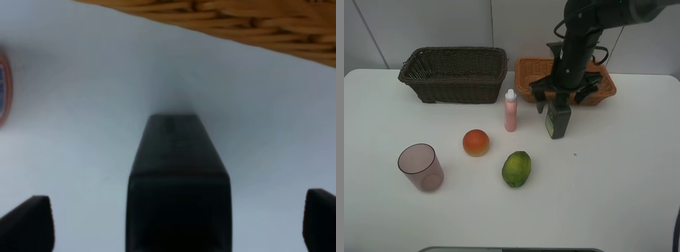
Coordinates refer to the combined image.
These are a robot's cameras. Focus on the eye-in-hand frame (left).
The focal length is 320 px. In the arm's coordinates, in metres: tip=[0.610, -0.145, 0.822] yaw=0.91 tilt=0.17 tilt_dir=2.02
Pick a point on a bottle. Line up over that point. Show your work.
Bottle: pixel (175, 173)
Spot straight below the gripper: (180, 210)
Offset right in the image ≈ -0.003 m
Offset up in the image ≈ 0.020 m
Image right, in the arm's axes = (cos(yaw), sin(yaw)) = (cos(0.91), sin(0.91)) = (0.614, 0.790)
Image up, in the arm's axes = (-sin(yaw), cos(yaw)) = (-0.790, 0.614)
Move = offset right × image right + offset up × image up = -0.003 × (0.614, 0.790) + 0.020 × (-0.790, 0.614) = (-0.018, 0.010) m
Target = tip + move = (0.610, -0.145) + (-0.018, 0.010) = (0.592, -0.135) m
Length of the move = √((-0.018)² + 0.010²) = 0.021 m
Lined up before the move (within 0.02 m)? 0.021 ≥ 0.02, so no
